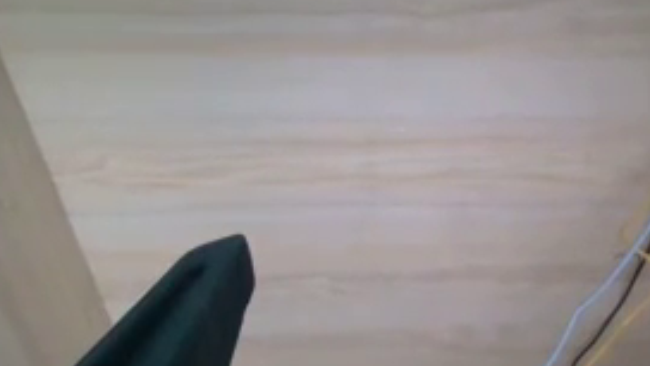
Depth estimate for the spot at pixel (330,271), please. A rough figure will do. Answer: 0.97 meters
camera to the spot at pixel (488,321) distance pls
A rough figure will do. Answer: 1.02 meters
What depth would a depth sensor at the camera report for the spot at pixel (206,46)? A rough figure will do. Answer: 0.80 meters
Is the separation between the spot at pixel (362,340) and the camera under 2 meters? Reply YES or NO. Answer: YES
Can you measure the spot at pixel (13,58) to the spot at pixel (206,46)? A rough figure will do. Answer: 0.17 meters
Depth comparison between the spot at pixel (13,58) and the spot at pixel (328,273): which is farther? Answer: the spot at pixel (328,273)
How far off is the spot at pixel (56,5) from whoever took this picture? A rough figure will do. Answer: 0.78 meters
